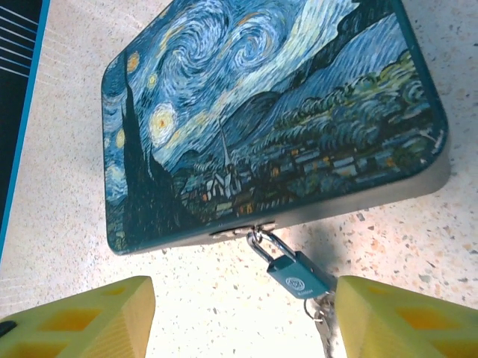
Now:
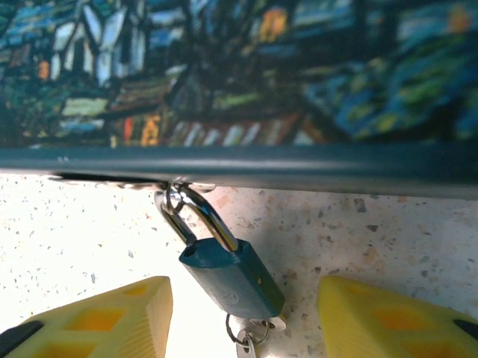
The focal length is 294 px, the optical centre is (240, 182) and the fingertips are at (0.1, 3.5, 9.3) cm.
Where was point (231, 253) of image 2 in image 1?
[292, 258]
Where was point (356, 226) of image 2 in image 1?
[362, 229]
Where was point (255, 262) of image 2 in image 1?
[306, 261]
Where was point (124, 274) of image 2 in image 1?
[234, 302]
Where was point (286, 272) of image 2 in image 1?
[332, 269]
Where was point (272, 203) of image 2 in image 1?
[312, 230]
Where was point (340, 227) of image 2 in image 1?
[353, 232]
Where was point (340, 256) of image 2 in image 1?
[359, 249]
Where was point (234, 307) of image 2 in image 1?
[303, 291]
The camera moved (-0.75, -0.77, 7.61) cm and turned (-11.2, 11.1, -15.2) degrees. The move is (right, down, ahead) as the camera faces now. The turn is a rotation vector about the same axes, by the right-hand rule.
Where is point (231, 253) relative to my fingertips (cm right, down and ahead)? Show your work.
In image 1: (292, 258)
Lens distortion: small
Corrected for the turn = (292, 258) rotated by (11.2, -11.1, 15.2) degrees = (221, 202)
Parallax in y = 202 − 253 = -51 px
Pixels from centre = 202 − 182 = 20 px
Depth = (focal length × move down − pixels from centre × move ahead) / parallax = (294 × (-0.77) − 20 × 7.61) / (-51) = (-226.38 − 152.2) / (-51) = -378.58 / (-51) = 7.4 cm
Right of the camera = (x − centre x) × depth / focal length = (231 − 240) × 7.4 / 294 = -0.2 cm
Down from the camera = (y − centre y) × depth / focal length = (253 − 182) × 7.4 / 294 = 1.8 cm
From the fingertips = (right, down, depth) − fingertips = (-0.2, 1.8, 7.4) − (0.1, 3.5, 9.3) = (-0.3, -1.7, -1.9) cm
Would the fingertips close on that exact spot? no
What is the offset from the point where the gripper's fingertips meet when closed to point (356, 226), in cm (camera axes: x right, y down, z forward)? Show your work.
In image 1: (362, 229)
Lens distortion: small
Corrected for the turn = (362, 229) rotated by (11.2, -11.1, 15.2) degrees = (290, 191)
Parallax in x = 290 − 356 = -66 px
Pixels from centre = 290 − 240 = 50 px
Depth = (focal length × move right − pixels from centre × move ahead) / parallax = (294 × (-0.75) − 50 × 7.61) / (-66) = (-220.5 − 380.5) / (-66) = -601 / (-66) = 9.1 cm
Right of the camera = (x − centre x) × depth / focal length = (356 − 240) × 9.1 / 294 = 3.6 cm
Down from the camera = (y − centre y) × depth / focal length = (226 − 182) × 9.1 / 294 = 1.4 cm
From the fingertips = (right, down, depth) − fingertips = (3.6, 1.4, 9.1) − (0.1, 3.5, 9.3) = (3.5, -2.1, -0.2) cm
Would the fingertips close on that exact spot? no
